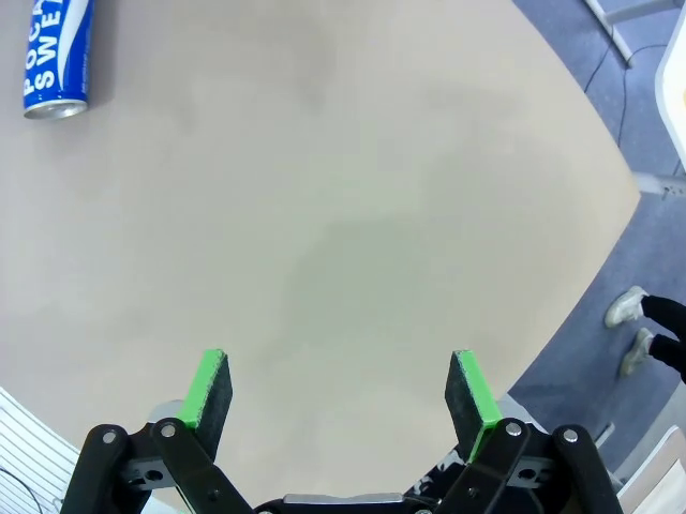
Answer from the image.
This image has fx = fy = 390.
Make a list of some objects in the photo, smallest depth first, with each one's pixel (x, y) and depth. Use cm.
1. blue beverage can: [56, 82]; 18.3 cm
2. white shoe: [628, 306]; 141.7 cm
3. white shoe: [638, 354]; 151.9 cm

